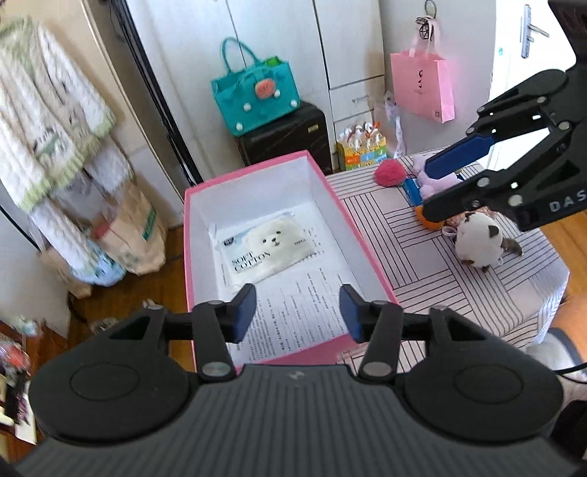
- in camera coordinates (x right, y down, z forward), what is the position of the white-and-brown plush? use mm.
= (251, 19, 309)
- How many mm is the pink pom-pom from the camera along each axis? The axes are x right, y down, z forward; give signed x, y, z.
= (170, -97, 469)
